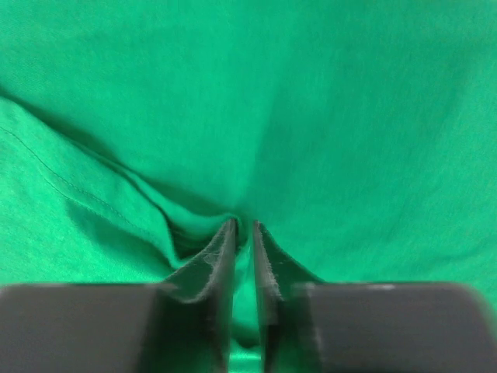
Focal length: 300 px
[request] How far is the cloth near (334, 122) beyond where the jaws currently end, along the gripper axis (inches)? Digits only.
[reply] 1.2
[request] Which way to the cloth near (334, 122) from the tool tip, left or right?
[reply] right
